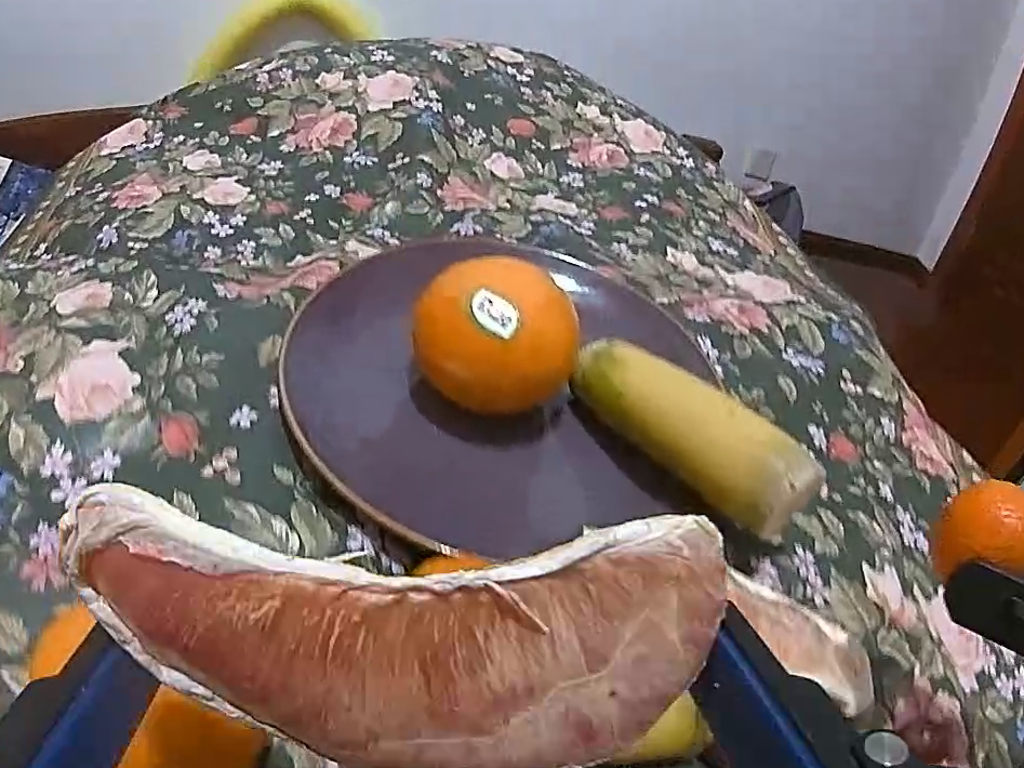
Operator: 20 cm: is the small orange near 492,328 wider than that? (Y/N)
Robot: N
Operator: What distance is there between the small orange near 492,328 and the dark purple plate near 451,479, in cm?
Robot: 5.7 cm
